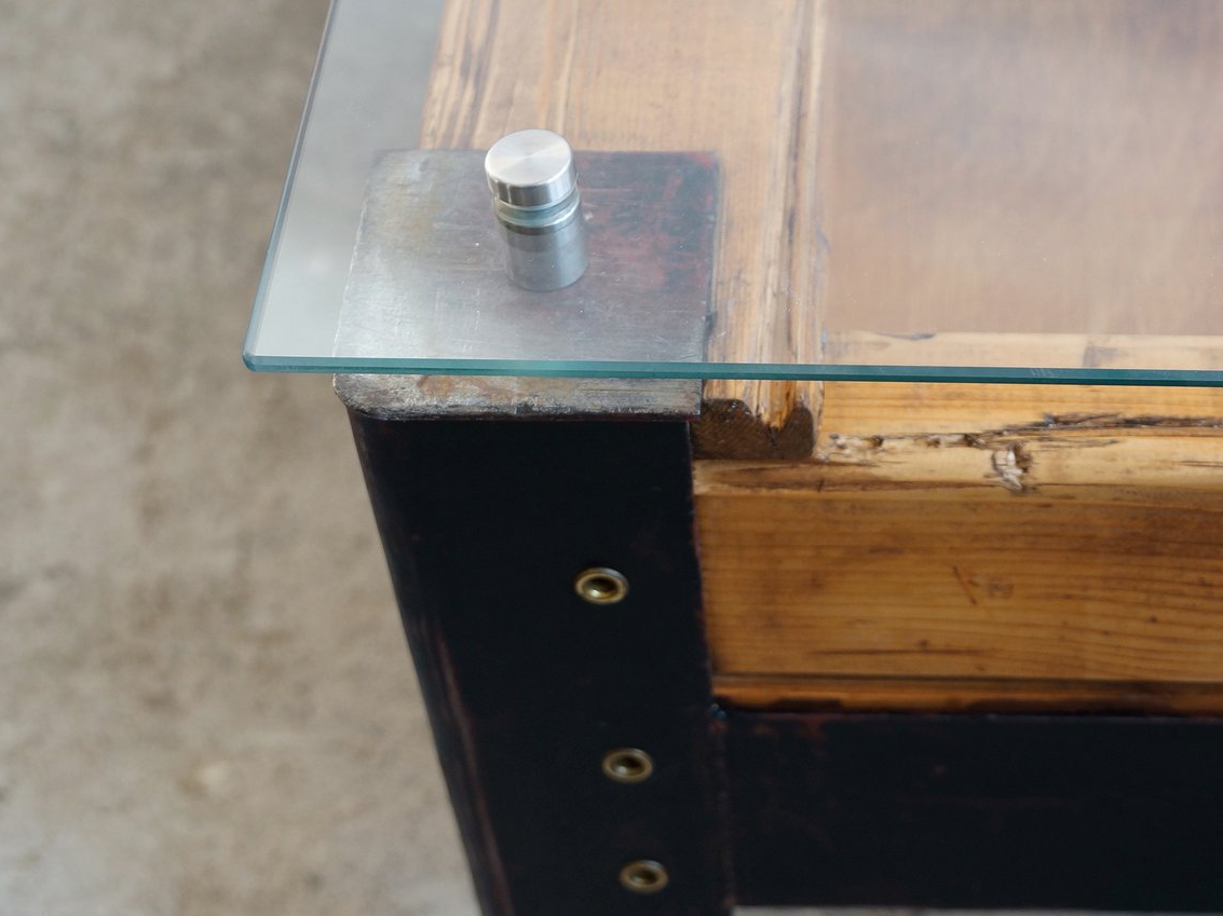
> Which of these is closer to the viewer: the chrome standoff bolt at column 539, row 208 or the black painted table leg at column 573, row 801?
chrome standoff bolt
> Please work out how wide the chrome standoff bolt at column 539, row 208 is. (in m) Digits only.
0.021
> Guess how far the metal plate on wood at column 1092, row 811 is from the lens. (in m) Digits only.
0.852
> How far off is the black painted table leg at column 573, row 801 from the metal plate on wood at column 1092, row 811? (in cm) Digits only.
15.1
